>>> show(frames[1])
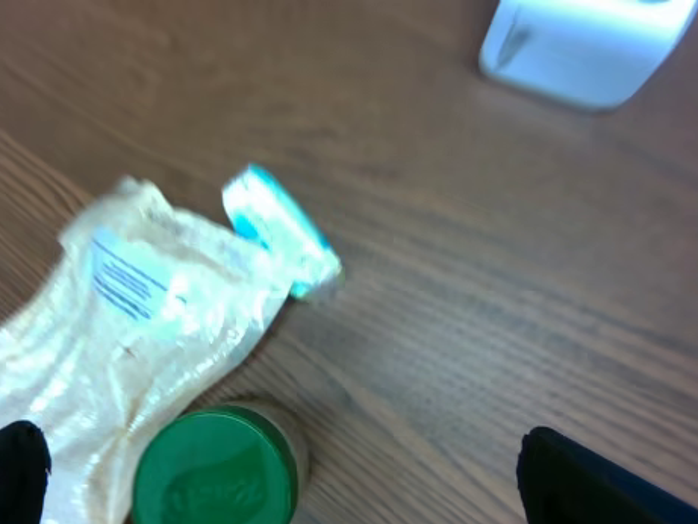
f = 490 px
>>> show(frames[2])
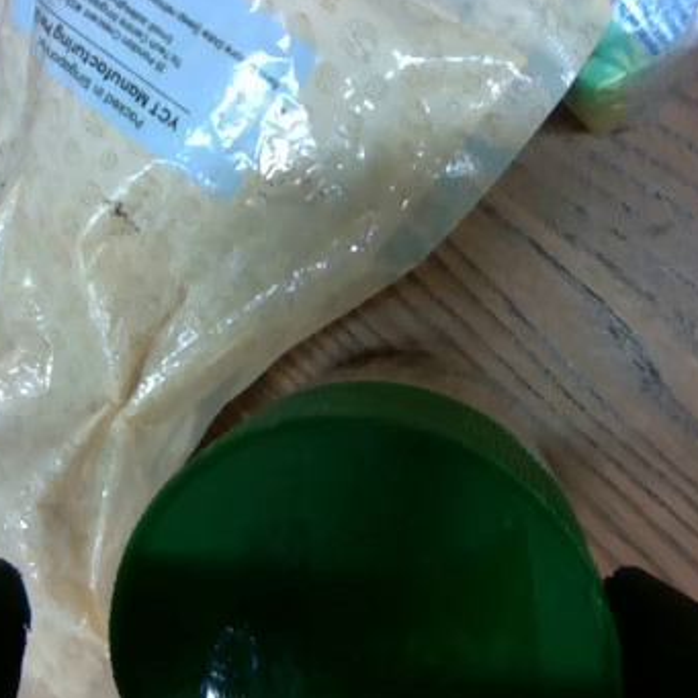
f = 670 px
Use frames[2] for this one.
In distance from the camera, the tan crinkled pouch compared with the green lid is farther.
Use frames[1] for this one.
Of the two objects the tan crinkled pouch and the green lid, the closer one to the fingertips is the green lid.
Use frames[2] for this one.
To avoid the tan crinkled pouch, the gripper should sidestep right.
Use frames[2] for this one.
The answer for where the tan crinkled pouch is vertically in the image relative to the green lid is up.
